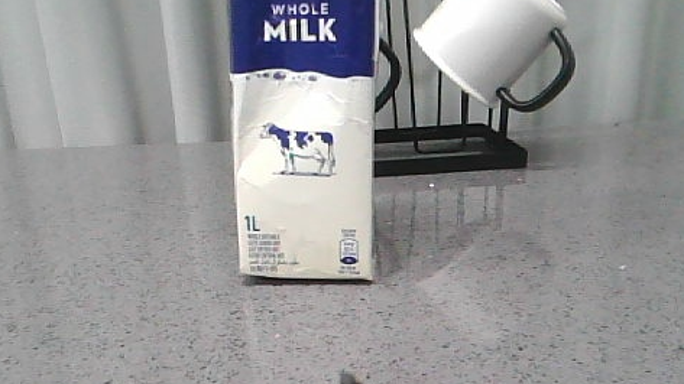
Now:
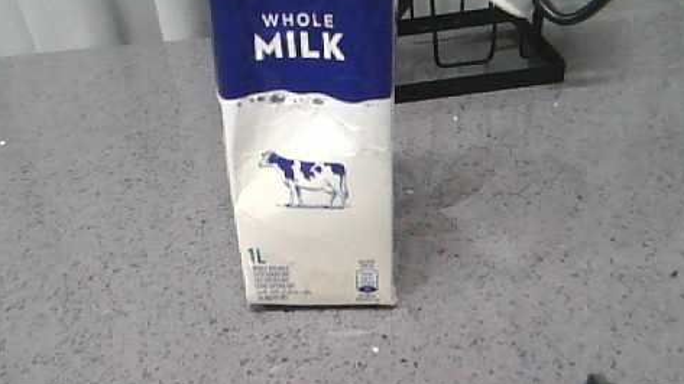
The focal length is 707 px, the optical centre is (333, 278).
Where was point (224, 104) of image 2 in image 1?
[235, 78]
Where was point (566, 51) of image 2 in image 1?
[529, 148]
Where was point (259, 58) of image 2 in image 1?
[267, 40]
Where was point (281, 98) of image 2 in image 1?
[282, 76]
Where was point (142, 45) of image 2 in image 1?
[156, 145]
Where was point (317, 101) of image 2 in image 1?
[312, 78]
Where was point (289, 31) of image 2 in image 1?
[293, 18]
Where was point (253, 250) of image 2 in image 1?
[249, 218]
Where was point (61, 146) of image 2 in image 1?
[81, 197]
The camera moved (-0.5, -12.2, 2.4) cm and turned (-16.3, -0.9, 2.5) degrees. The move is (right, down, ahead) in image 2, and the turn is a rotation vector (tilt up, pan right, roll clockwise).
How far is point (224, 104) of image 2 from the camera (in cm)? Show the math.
Same point in image 1: (235, 78)
Lens distortion: small
Corrected for the turn = (235, 78) rotated by (16.3, 0.9, -2.5) degrees = (219, -159)
Disparity in y = -159 − 104 = -263 px
Pixels from centre = -159 − 278 = -437 px
Depth = (focal length × move down − pixels from centre × move ahead) / disparity = (707 × (-12.2) − (-437) × 2.4) / (-263) = (-8625.4 − (-1048.8)) / (-263) = -7576.6 / (-263) = 28.8 cm
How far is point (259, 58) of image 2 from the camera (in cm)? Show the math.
Same point in image 1: (267, 40)
Lens distortion: small
Corrected for the turn = (267, 40) rotated by (16.3, 0.9, -2.5) degrees = (252, -211)
Disparity in y = -211 − 58 = -269 px
Pixels from centre = -211 − 278 = -489 px
Depth = (focal length × move down − pixels from centre × move ahead) / disparity = (707 × (-12.2) − (-489) × 2.4) / (-269) = (-8625.4 − (-1173.6)) / (-269) = -7451.8 / (-269) = 27.7 cm
